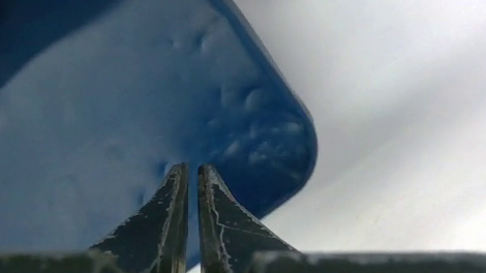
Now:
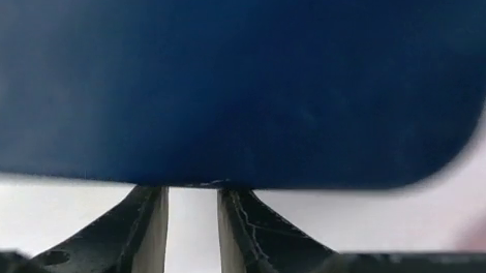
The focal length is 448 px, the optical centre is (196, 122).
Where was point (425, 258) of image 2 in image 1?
on the gripper
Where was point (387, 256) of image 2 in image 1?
on the gripper
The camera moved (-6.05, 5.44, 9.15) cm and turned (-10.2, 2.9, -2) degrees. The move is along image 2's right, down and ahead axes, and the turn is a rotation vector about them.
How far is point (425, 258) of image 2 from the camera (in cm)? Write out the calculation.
Match in image 1: it moves with the camera, so can't triangulate
Depth by eye ≈ 3.4 cm
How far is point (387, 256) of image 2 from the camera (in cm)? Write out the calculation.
Match in image 1: it moves with the camera, so can't triangulate
Depth by eye ≈ 3.4 cm
